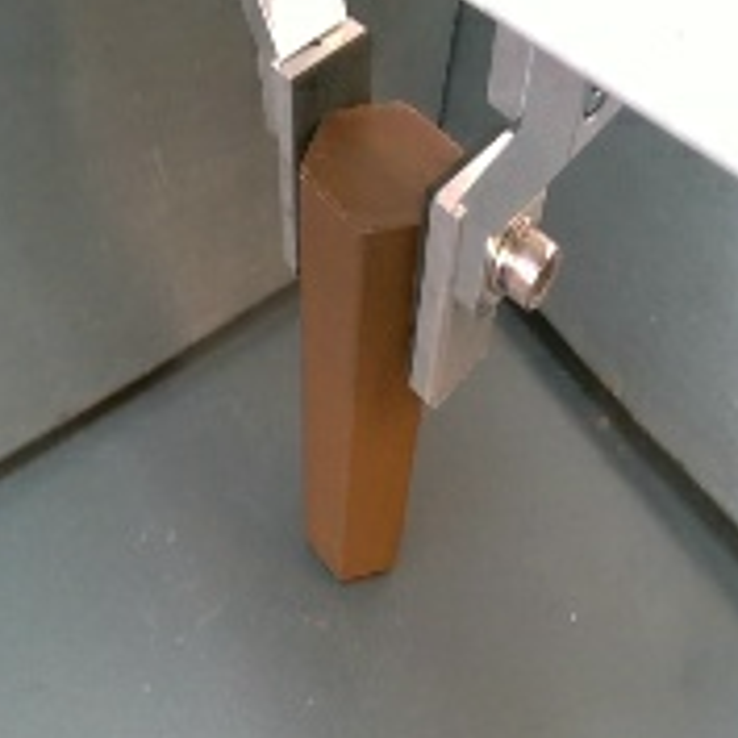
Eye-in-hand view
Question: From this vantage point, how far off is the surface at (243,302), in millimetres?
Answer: 239 millimetres

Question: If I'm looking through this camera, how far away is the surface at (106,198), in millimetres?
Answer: 212 millimetres

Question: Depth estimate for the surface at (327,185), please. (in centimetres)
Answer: 13 centimetres

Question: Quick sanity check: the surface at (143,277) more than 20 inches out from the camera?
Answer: No

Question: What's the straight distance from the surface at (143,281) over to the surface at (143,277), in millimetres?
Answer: 1 millimetre

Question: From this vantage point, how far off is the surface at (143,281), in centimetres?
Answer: 22 centimetres

